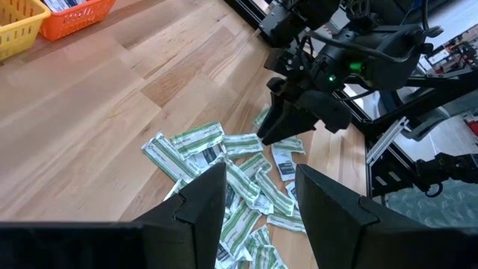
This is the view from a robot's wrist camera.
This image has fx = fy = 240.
Which side of the photo is the green-striped strip at pixel (165, 150) on, left or right?

left

Treating the image as a 2D array with row 0 at the bottom, is the white-and-green bandage packet at pixel (205, 135) in a lower-numbered row than the white-and-green strip at pixel (282, 202)?

no

For an arm entering from the left edge of the camera's view, which of the white-and-green strip at pixel (282, 202) or the white-and-green bandage packet at pixel (205, 135) is first in line?

the white-and-green bandage packet

Would pulling the white-and-green bandage packet at pixel (205, 135) toward the small white packet at pixel (286, 164) mean dragging it to the right in the image?

yes

In the camera's image, would moving the white-and-green strip at pixel (282, 202) straight to the left head it toward the green-striped strip at pixel (165, 150)?

yes

If paint floods the photo upward from the bottom, does the white-and-green strip at pixel (282, 202) stay clear of it longer than the green-striped strip at pixel (165, 150)?

no

